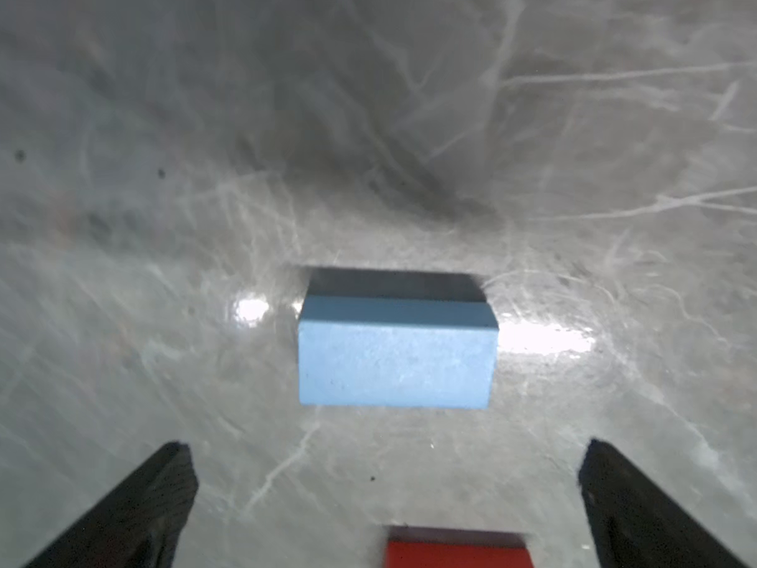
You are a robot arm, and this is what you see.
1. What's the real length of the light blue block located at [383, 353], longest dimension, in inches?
2.3 in
